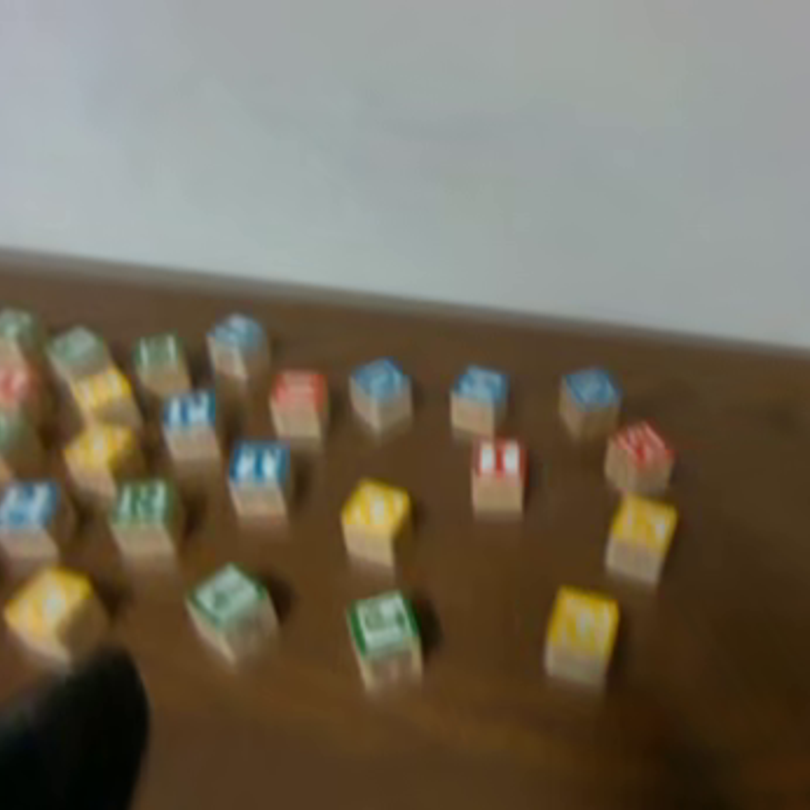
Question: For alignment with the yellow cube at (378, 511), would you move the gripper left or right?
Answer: Left.

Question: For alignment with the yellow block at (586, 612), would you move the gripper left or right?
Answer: Right.

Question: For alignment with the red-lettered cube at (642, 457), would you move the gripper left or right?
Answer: Right.

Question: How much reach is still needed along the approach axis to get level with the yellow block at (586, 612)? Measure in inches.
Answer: Around 9.0 inches.

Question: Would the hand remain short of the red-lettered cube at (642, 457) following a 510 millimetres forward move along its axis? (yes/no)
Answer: No.

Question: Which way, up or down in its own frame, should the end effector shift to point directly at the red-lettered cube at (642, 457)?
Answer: Down.

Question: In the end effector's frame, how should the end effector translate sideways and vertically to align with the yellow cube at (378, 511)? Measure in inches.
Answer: 2.9 inches to the left and 5.9 inches down.

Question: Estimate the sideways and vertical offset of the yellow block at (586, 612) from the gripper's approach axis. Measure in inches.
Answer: 1.5 inches to the right and 6.7 inches down.

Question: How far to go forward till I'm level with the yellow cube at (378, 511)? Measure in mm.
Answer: Around 287 millimetres.

